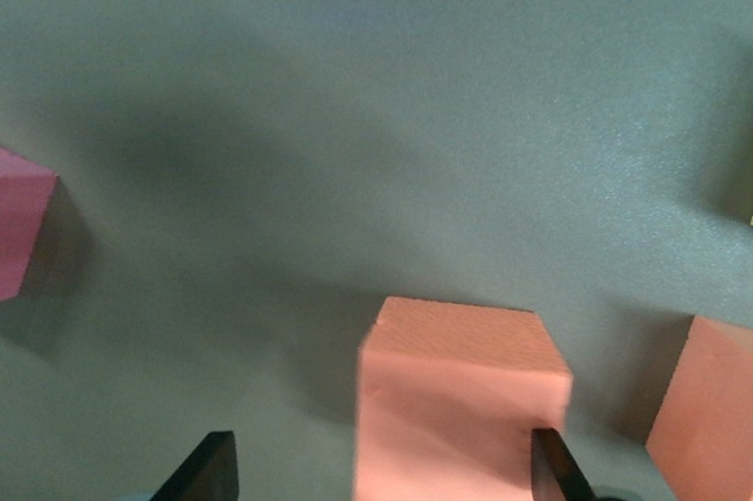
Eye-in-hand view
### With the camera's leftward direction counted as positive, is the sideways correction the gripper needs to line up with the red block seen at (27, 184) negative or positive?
positive

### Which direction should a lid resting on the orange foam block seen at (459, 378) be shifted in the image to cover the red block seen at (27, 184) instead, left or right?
left

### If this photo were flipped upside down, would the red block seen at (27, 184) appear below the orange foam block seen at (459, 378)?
yes

